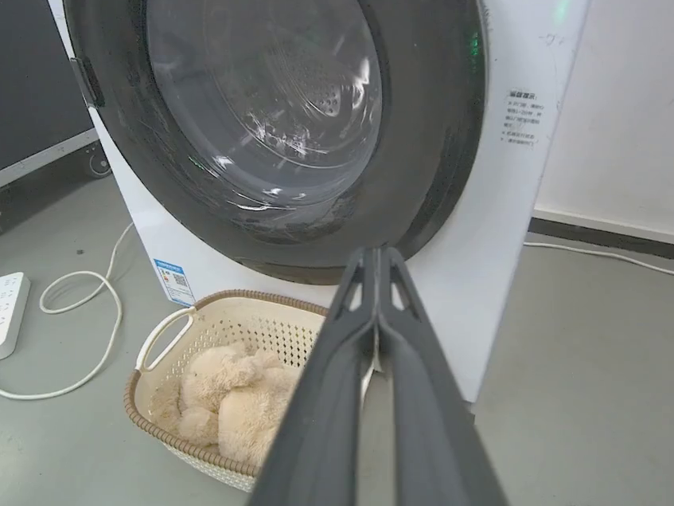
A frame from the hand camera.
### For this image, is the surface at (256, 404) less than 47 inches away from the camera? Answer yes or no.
yes

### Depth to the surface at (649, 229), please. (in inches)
about 32.3 inches

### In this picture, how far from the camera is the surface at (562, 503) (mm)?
about 509 millimetres

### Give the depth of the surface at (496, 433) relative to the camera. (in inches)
about 23.2 inches

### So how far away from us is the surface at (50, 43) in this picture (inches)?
about 41.1 inches

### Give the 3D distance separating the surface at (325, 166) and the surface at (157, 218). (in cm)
about 32.7 centimetres

